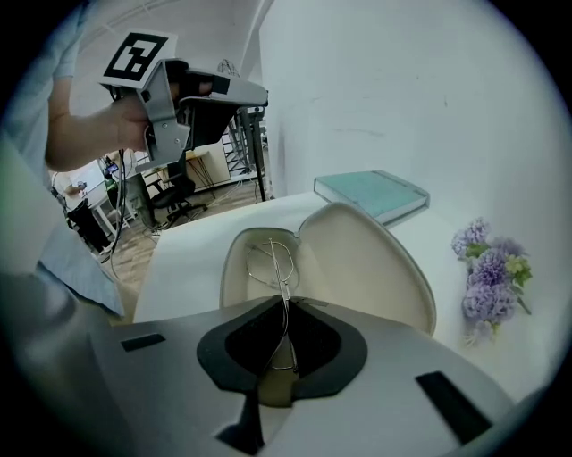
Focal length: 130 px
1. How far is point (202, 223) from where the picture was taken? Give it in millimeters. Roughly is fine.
Point (202, 223) appears at a camera distance of 236mm.
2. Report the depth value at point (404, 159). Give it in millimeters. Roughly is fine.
The estimated depth of point (404, 159) from the camera is 269mm.
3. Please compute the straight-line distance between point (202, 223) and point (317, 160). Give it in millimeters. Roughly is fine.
A straight line from point (202, 223) to point (317, 160) would be 639mm long.
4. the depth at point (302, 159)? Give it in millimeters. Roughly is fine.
Relative to the camera, point (302, 159) sits at a depth of 803mm.
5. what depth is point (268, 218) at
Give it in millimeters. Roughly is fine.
From where the picture was taken, point (268, 218) is about 235mm away.
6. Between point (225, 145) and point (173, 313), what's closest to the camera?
Checking point (225, 145) against point (173, 313), the one with less depth is point (173, 313).
